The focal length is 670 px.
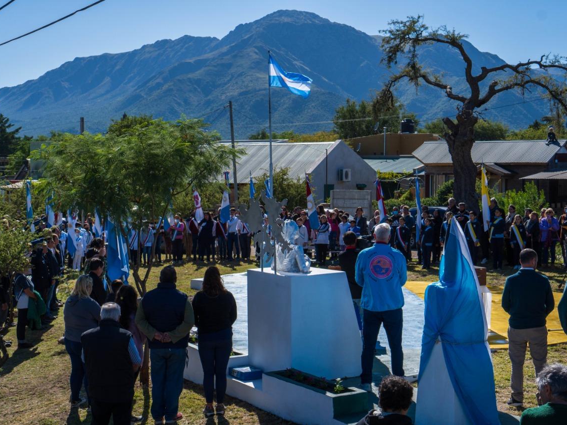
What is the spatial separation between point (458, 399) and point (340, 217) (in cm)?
1614

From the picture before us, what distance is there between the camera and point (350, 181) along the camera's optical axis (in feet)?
160

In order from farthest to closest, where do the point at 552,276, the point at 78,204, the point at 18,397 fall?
the point at 552,276, the point at 78,204, the point at 18,397

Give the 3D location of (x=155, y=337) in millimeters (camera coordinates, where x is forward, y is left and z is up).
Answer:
(7310, 1398, -1365)

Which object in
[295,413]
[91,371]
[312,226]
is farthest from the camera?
[312,226]

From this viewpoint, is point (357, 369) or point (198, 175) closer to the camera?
point (357, 369)

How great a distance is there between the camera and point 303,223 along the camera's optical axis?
22.7 m

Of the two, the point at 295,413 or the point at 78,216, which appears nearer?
the point at 295,413

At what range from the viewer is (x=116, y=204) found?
1128 centimetres

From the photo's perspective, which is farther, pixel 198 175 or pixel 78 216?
pixel 78 216

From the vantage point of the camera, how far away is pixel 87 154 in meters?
11.2

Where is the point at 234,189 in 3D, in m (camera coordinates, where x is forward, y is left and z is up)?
(40.24, 2.94, 1.38)

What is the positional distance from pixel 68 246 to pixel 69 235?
16.9 inches

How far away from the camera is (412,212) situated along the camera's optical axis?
1089 inches

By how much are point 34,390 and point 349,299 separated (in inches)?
188

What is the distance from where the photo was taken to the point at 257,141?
224 feet

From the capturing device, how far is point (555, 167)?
4218 centimetres

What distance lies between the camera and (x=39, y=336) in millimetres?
13086

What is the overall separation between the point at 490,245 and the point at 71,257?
1371 centimetres

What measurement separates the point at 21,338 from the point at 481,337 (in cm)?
889

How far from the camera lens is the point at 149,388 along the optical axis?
9218 millimetres

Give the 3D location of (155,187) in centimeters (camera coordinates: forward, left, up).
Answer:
(1110, 213, 41)

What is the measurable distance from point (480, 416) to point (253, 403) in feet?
9.60
